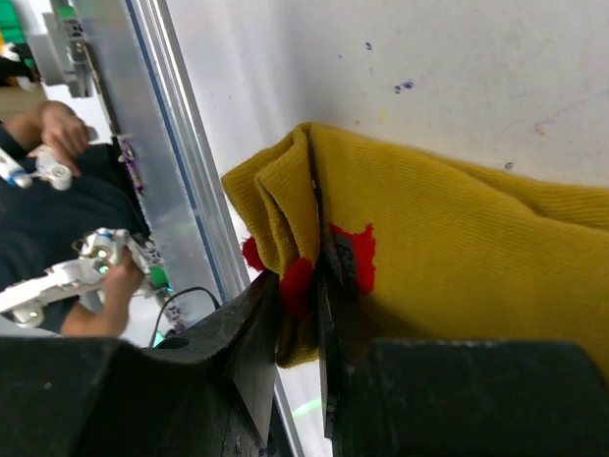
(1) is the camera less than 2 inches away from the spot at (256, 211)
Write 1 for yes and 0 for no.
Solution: 0
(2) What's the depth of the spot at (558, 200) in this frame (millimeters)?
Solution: Approx. 68 millimeters
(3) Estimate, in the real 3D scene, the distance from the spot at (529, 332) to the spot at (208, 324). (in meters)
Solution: Approx. 0.068 meters
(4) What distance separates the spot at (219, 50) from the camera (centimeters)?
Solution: Approx. 18.8 centimeters
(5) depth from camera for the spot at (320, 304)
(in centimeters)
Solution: Approx. 11.2 centimeters
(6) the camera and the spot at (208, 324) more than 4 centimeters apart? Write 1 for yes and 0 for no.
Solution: 1
